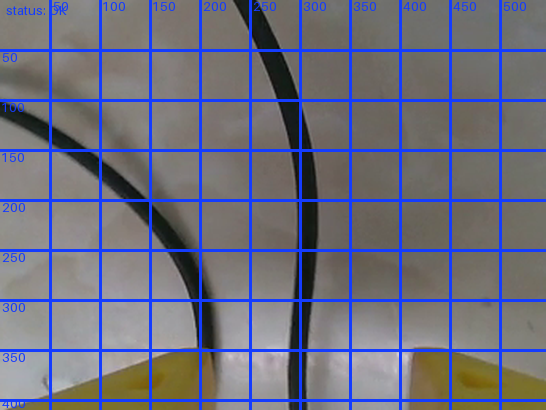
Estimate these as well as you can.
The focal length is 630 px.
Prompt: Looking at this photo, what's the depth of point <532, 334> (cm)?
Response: about 10.8 centimeters

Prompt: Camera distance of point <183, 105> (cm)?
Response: about 11.4 centimeters

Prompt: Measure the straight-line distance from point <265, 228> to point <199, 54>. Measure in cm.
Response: about 3.3 centimeters

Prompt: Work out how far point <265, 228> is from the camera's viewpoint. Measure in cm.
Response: about 11.6 centimeters

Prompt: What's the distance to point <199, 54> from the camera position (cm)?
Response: about 11.0 centimeters

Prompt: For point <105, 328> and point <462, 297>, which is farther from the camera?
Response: point <105, 328>

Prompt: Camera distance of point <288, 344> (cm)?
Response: about 12.1 centimeters

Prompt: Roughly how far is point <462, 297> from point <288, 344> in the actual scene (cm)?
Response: about 3.4 centimeters

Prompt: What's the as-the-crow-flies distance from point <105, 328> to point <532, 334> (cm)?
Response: about 8.2 centimeters

